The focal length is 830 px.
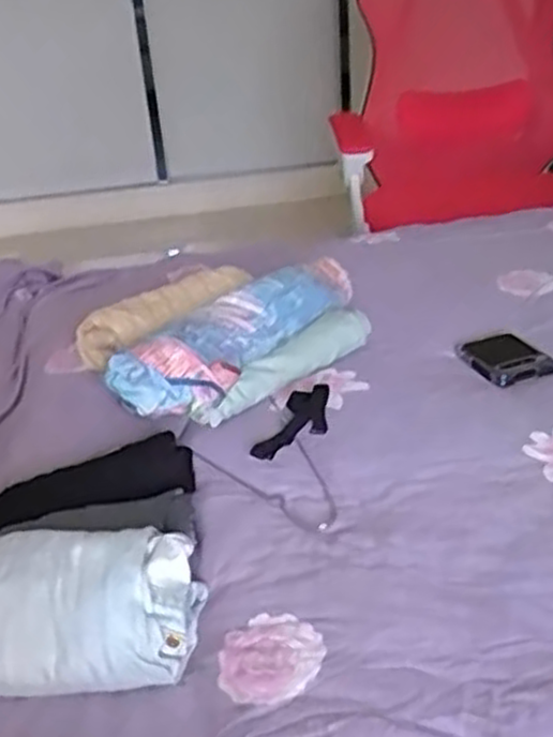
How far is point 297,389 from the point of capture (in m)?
0.909

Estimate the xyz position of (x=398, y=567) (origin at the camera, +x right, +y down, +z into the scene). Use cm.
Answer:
(9.7, 15.9, 65.0)

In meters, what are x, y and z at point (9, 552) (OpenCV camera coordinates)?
(-0.202, 0.139, 0.621)

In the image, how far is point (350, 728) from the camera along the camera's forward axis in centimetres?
51.6

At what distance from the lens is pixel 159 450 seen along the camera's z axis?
31.54 inches

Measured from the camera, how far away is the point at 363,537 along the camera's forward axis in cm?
68.5

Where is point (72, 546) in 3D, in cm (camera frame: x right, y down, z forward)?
(-15.3, 13.4, 61.6)

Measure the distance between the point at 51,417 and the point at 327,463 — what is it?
1.329 ft

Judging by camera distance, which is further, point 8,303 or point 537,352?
point 8,303

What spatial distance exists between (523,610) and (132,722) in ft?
0.977

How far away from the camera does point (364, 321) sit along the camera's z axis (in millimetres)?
1020

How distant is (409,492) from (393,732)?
250 mm

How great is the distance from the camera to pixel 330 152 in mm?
2781

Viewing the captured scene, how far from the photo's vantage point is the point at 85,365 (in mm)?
1029

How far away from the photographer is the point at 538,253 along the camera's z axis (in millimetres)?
1192

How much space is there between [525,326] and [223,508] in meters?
0.446

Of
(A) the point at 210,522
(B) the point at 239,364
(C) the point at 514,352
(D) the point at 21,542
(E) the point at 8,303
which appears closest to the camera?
(D) the point at 21,542

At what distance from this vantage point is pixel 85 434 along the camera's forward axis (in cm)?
101.2

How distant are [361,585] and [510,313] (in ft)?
1.645

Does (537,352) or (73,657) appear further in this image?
(537,352)

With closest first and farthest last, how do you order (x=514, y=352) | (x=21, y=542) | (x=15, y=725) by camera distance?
(x=15, y=725) → (x=21, y=542) → (x=514, y=352)

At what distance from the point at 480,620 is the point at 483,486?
0.519ft

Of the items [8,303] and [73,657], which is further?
[8,303]
